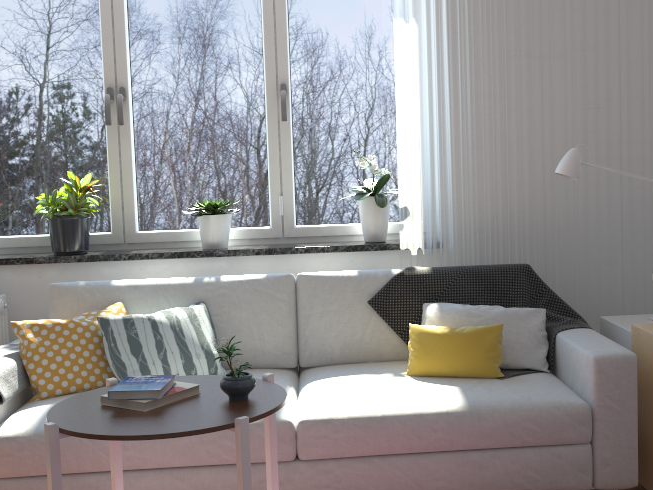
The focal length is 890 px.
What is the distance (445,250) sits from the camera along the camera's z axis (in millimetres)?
4096

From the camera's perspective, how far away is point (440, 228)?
408cm

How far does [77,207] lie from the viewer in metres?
4.13

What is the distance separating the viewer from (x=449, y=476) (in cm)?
309

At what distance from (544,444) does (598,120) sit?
1.71m

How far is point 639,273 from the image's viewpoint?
13.5 ft

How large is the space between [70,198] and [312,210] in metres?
1.13

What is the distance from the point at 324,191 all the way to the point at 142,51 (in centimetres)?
110

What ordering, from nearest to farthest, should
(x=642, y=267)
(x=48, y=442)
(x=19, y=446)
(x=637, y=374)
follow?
1. (x=48, y=442)
2. (x=19, y=446)
3. (x=637, y=374)
4. (x=642, y=267)

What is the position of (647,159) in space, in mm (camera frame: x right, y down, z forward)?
(1514, -404, 4081)

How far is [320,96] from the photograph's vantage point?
4365 mm

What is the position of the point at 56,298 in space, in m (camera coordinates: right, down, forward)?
(-1.13, 0.22, 3.83)

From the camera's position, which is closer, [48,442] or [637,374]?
[48,442]

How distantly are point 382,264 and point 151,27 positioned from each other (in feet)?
5.21

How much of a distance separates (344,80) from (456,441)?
2003 millimetres

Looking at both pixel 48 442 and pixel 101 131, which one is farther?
pixel 101 131

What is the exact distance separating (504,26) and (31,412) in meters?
2.58

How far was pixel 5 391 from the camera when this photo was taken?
3220 millimetres

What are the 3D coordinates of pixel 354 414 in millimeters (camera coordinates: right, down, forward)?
(99, 590, 3093)

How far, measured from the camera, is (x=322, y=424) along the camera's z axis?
307 cm

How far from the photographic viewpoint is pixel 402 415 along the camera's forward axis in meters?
3.08

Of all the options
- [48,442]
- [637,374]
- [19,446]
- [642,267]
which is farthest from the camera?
[642,267]
